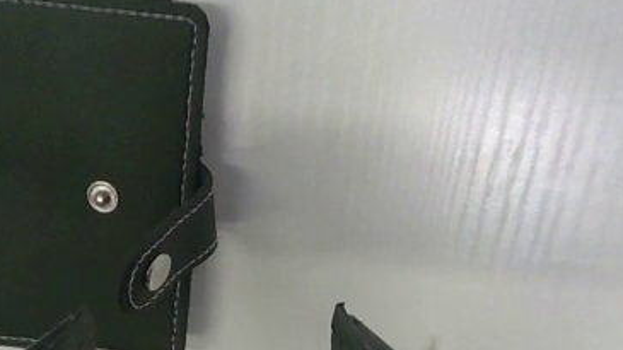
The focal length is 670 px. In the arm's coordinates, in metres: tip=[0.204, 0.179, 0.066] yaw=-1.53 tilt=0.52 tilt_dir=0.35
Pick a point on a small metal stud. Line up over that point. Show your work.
Small metal stud: pixel (103, 197)
Going straight down, the gripper lands at: (247, 248)
Gap right in the image ~ -0.037 m
Gap up in the image ~ 0.019 m
Image right, in the arm's axes = (cos(yaw), sin(yaw)) = (cos(-1.53), sin(-1.53)) = (0.041, -0.999)
Image up, in the arm's axes = (-sin(yaw), cos(yaw)) = (0.999, 0.041)
Move = gap right * image right + gap up * image up = -0.037 * (0.041, -0.999) + 0.019 * (0.999, 0.041) = (0.017, 0.038) m
New position = tip + move = (0.204, 0.179) + (0.017, 0.038) = (0.221, 0.217) m
Distance to move = sqrt(0.017**2 + 0.038**2) = 0.042 m
Already lined up (within 0.02 m)? 0.042 >= 0.02, so no
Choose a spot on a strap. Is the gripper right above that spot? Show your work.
Strap: pixel (183, 241)
Going straight down, the gripper lands at: (247, 248)
Gap right in the image ~ -0.012 m
Gap up in the image ~ 0.011 m
Image right, in the arm's axes = (cos(yaw), sin(yaw)) = (cos(-1.53), sin(-1.53)) = (0.041, -0.999)
Image up, in the arm's axes = (-sin(yaw), cos(yaw)) = (0.999, 0.041)
Move = gap right * image right + gap up * image up = -0.012 * (0.041, -0.999) + 0.011 * (0.999, 0.041) = (0.010, 0.012) m
New position = tip + move = (0.204, 0.179) + (0.010, 0.012) = (0.214, 0.191) m
Distance to move = sqrt(0.010**2 + 0.012**2) = 0.016 m
Lined up (within 0.02 m)? 0.016 < 0.02, so yes
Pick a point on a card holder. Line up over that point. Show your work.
Card holder: pixel (60, 91)
Going straight down, the gripper lands at: (247, 248)
Gap right in the image ~ -0.046 m
Gap up in the image ~ 0.047 m
Image right, in the arm's axes = (cos(yaw), sin(yaw)) = (cos(-1.53), sin(-1.53)) = (0.041, -0.999)
Image up, in the arm's axes = (-sin(yaw), cos(yaw)) = (0.999, 0.041)
Move = gap right * image right + gap up * image up = -0.046 * (0.041, -0.999) + 0.047 * (0.999, 0.041) = (0.045, 0.048) m
New position = tip + move = (0.204, 0.179) + (0.045, 0.048) = (0.249, 0.227) m
Distance to move = sqrt(0.045**2 + 0.048**2) = 0.066 m
Already lined up (within 0.02 m)? 0.066 >= 0.02, so no
